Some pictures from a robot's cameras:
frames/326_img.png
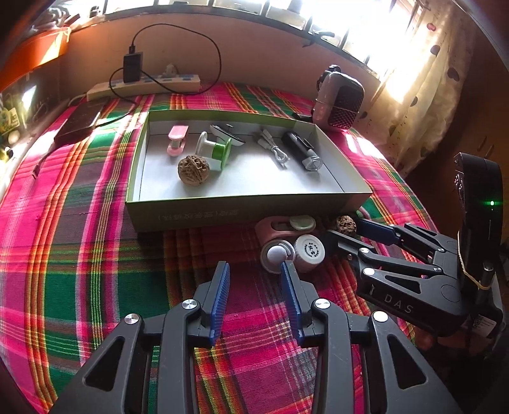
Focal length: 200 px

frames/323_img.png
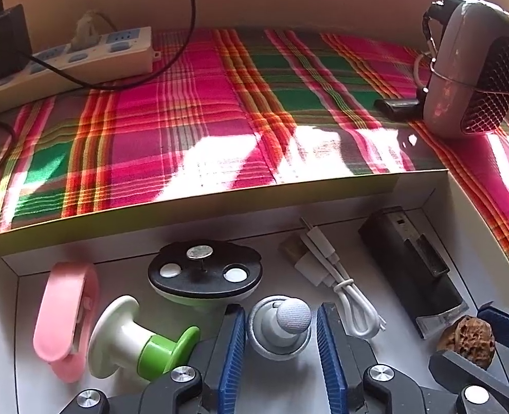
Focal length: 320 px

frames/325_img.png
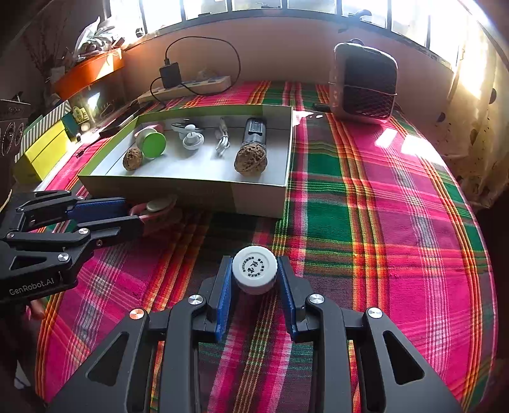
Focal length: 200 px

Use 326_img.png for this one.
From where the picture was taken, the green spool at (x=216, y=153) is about 18.3 centimeters away.
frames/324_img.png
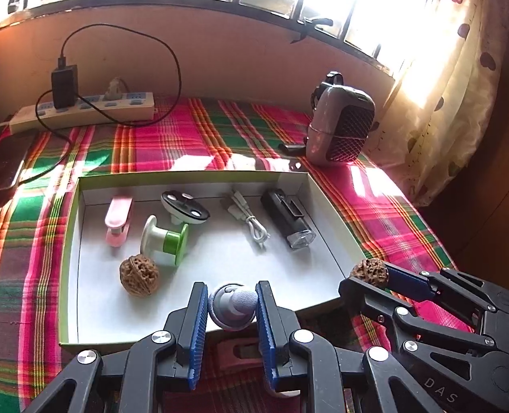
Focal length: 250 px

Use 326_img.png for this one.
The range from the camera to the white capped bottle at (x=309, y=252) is 14.4 centimeters.
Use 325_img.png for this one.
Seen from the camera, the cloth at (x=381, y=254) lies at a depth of 12.6 centimeters.
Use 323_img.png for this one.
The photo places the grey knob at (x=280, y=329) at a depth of 10.5 centimeters.
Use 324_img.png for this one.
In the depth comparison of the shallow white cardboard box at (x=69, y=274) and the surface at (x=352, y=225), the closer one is the shallow white cardboard box at (x=69, y=274).
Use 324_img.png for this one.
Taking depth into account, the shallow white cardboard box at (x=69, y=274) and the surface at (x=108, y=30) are 43.2 centimeters apart.
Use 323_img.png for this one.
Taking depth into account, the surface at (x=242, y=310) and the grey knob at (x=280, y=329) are 1.7 centimeters apart.
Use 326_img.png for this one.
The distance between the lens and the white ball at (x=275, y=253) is 13.1 centimeters.
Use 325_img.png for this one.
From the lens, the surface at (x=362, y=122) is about 26.0 centimeters away.
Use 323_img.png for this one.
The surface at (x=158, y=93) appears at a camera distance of 24.2 centimeters.
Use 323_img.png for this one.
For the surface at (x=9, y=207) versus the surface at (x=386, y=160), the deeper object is the surface at (x=386, y=160).
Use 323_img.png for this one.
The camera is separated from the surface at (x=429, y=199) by 17.1 centimeters.
